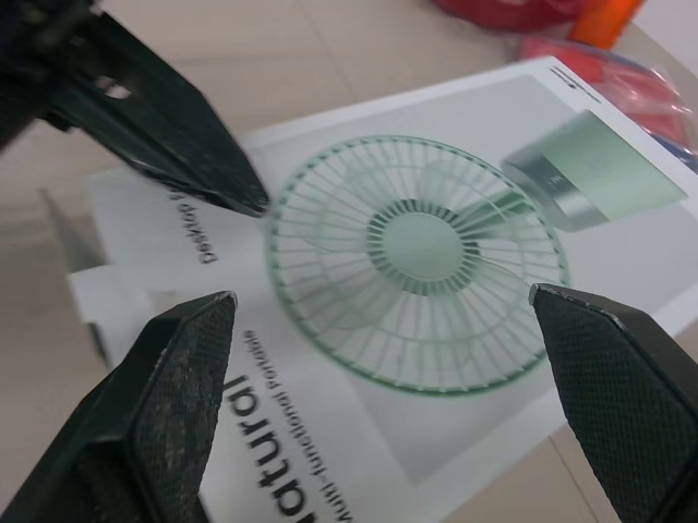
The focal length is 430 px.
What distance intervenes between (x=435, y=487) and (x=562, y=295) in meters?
0.061

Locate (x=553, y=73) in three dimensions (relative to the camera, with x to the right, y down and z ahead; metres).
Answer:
(0.109, -0.102, 0.228)

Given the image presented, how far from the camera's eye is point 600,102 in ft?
0.722

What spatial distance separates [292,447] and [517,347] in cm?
7.6

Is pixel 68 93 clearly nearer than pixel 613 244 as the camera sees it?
Yes

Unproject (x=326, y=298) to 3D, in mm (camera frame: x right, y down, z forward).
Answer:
(-8, 12, 136)

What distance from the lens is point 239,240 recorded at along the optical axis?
142mm

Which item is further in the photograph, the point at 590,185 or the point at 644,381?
the point at 590,185

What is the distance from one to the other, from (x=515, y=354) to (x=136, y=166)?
0.431ft

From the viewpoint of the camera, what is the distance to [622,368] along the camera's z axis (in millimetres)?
69

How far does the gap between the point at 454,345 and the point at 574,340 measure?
0.052 m

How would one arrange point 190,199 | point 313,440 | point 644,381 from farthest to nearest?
point 190,199, point 313,440, point 644,381

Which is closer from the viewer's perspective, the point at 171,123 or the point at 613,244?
the point at 171,123

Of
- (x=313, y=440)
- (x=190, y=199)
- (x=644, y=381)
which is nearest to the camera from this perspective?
(x=644, y=381)

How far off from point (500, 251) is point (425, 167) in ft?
0.149

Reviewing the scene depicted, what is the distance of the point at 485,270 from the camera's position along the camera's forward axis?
5.88 inches

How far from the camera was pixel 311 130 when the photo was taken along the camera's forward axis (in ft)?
0.571

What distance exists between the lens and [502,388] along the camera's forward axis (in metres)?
0.127

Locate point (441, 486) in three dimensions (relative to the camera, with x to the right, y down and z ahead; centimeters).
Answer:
(2.4, 5.9, 11.1)

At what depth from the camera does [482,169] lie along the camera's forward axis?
0.583 ft

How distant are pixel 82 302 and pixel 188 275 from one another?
0.031 m

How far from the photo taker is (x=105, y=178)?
0.144m

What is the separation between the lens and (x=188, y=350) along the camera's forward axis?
0.236 feet
